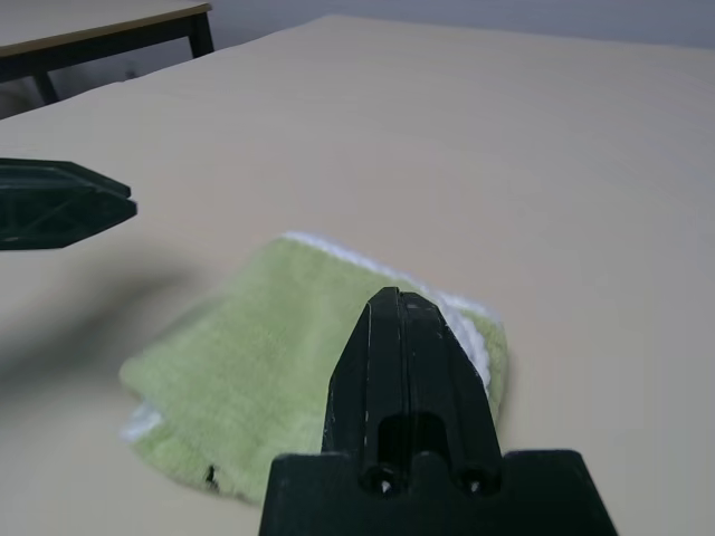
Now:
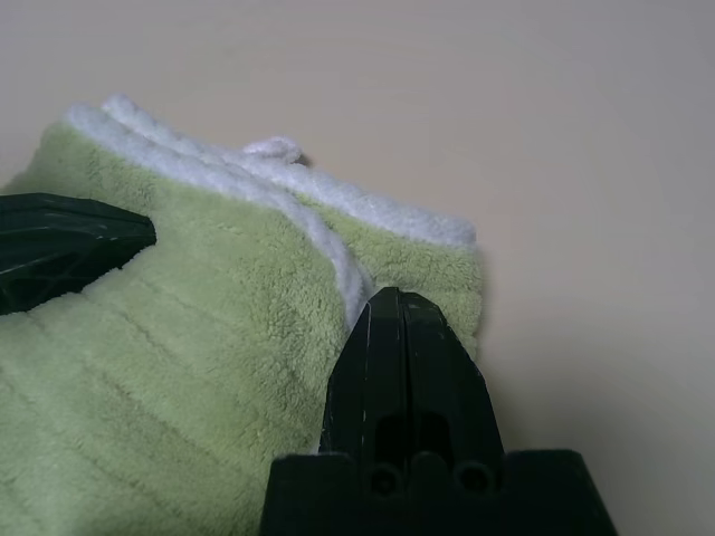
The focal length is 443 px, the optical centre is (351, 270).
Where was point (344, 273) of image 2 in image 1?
hidden
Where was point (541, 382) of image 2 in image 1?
[521, 442]
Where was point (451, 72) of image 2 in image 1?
[479, 254]
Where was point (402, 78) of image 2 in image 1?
[447, 254]
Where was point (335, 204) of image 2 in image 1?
hidden
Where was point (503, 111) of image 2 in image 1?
[510, 282]
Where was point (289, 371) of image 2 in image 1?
hidden
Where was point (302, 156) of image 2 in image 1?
hidden
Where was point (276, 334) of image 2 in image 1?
hidden
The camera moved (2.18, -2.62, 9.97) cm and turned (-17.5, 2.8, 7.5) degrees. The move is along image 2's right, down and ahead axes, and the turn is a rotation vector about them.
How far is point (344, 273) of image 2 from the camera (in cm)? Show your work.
Match in image 1: hidden, so can't triangulate
Estimated depth: about 12.2 cm
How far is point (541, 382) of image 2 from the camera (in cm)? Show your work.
Match in image 1: (521, 442)
Lens distortion: small
Without the rotation = (521, 442) rotated by (17.5, -2.8, -7.5) degrees = (498, 278)
Shift in y = 278 - 382 = -104 px
Pixels from centre = 278 - 270 = 8 px
Depth = (focal length * move down - pixels from centre * move ahead) / shift = (443 * (-2.62) - 8 * 9.97) / (-104) = (-1160.66 - 79.76) / (-104) = -1240.42 / (-104) = 11.9 cm
